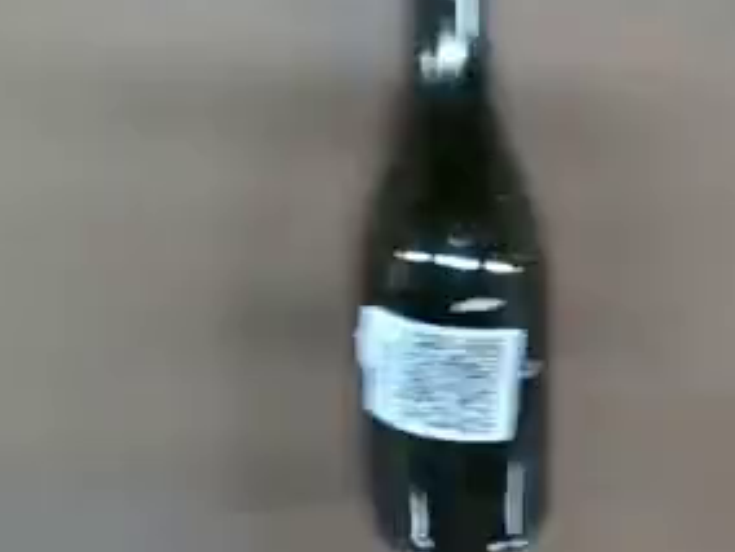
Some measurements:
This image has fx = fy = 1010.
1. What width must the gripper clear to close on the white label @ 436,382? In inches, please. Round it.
Probably around 2 in.
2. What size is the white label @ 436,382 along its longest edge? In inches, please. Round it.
3 in.
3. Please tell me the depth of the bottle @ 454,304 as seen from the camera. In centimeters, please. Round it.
That's 41 cm.
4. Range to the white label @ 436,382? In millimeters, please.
Around 412 mm.
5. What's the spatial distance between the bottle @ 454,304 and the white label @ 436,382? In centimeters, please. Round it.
About 3 cm apart.
